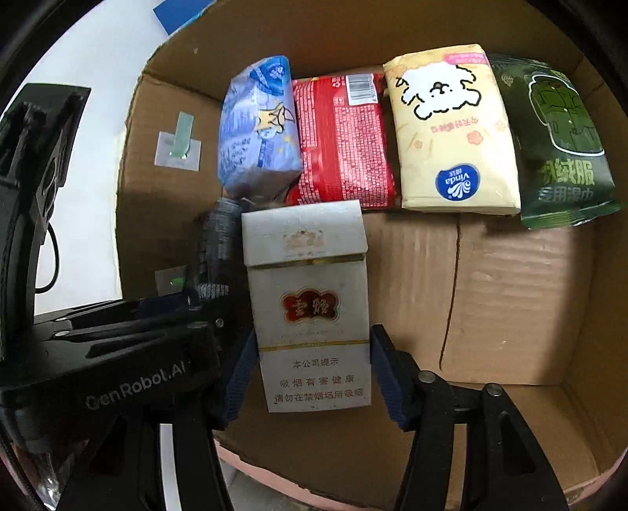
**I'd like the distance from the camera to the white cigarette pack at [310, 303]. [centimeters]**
11.2 centimeters.

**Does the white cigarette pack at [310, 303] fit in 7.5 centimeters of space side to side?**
Yes.

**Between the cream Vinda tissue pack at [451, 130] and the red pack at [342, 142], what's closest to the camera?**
The cream Vinda tissue pack.

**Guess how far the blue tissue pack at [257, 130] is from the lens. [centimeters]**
12.1 centimeters.

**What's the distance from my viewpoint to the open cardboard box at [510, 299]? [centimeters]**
11.6 centimeters.

